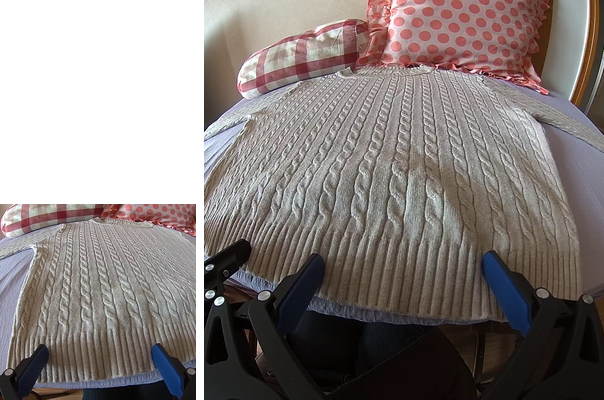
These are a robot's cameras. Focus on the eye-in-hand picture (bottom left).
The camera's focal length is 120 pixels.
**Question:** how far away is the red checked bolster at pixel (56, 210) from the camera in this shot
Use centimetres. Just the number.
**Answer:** 31.8

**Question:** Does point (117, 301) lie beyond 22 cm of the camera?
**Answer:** No.

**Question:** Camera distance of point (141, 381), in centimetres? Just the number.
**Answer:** 9.4

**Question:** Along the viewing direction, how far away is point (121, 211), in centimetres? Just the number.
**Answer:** 37.4

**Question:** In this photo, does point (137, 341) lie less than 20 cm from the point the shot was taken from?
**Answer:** Yes.

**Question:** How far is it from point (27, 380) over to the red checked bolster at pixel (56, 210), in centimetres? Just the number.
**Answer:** 45.4

